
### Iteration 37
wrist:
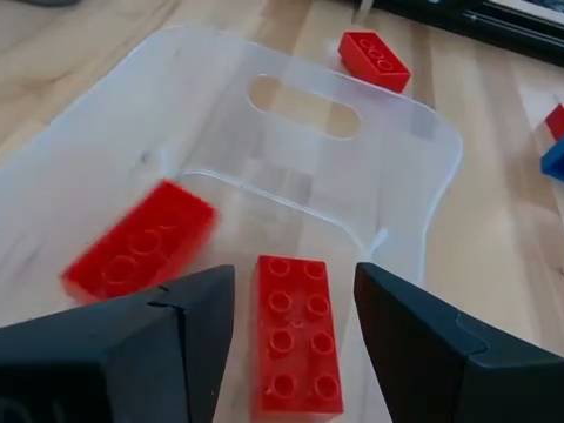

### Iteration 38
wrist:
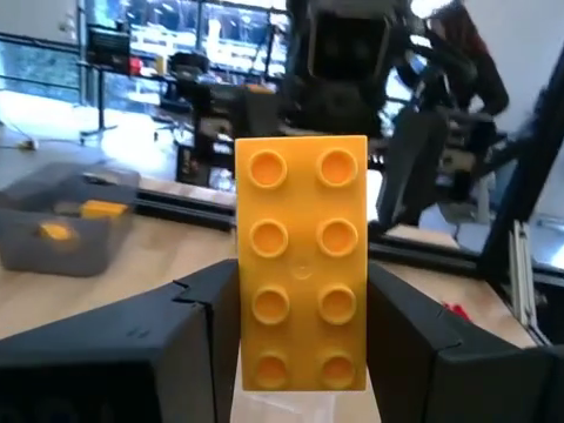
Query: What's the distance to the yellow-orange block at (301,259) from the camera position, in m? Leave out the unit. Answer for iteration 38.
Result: 0.097
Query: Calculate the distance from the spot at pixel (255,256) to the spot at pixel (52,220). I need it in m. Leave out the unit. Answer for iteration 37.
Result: 0.106
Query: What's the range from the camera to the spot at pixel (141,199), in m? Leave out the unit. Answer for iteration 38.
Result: 0.665
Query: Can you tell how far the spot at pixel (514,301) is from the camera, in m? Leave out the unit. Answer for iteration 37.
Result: 0.226
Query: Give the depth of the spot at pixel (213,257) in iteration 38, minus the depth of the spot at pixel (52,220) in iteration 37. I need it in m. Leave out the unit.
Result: 0.363
